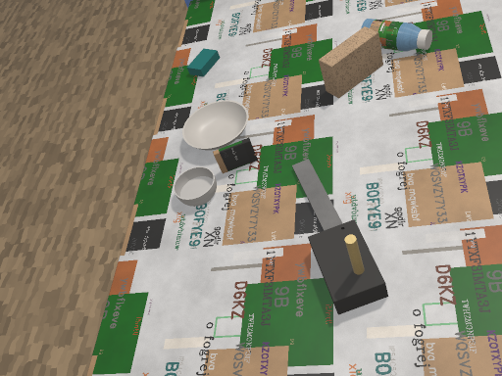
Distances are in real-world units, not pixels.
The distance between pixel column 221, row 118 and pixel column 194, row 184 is 0.141 m.
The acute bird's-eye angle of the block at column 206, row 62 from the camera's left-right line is 58°.
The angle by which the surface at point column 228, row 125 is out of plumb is 88°.
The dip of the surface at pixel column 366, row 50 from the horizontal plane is 90°.
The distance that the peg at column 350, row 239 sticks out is 0.061 m.
